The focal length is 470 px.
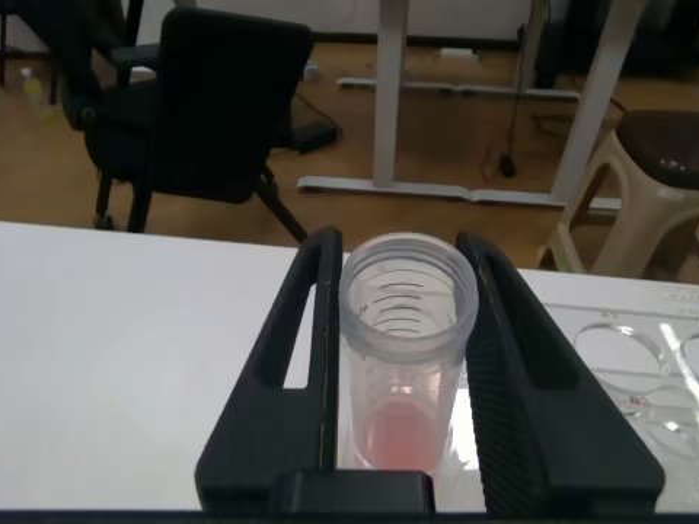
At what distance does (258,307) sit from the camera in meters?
0.267

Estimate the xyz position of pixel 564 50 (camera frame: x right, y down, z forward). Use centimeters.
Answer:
(109.5, -107.9, 237.4)

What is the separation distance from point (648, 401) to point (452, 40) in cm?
306.6

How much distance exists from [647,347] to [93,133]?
0.993 metres

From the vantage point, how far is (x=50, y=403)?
0.224 meters

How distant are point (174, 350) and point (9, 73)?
9.786 ft

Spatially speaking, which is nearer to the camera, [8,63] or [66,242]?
[66,242]

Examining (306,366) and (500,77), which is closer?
(306,366)

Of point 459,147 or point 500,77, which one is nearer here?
point 459,147

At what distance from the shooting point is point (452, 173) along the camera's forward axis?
1.731 metres

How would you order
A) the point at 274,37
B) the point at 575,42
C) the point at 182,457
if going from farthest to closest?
the point at 575,42 → the point at 274,37 → the point at 182,457

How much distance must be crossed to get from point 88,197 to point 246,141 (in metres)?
1.046

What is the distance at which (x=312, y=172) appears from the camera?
174.4 centimetres

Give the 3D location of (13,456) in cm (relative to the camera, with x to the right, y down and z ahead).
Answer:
(-14.5, 8.4, 20.5)

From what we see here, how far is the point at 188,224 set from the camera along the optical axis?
1509mm

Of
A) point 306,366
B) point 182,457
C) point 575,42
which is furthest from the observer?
point 575,42

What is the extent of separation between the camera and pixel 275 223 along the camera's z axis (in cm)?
151.7

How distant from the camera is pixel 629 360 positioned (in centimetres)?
16.7

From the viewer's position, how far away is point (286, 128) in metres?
1.897

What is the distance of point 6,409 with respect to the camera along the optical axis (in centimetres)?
22.2

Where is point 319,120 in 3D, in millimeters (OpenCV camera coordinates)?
(-127, -611, 2047)

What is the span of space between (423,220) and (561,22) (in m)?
1.539

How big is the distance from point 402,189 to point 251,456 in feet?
5.122
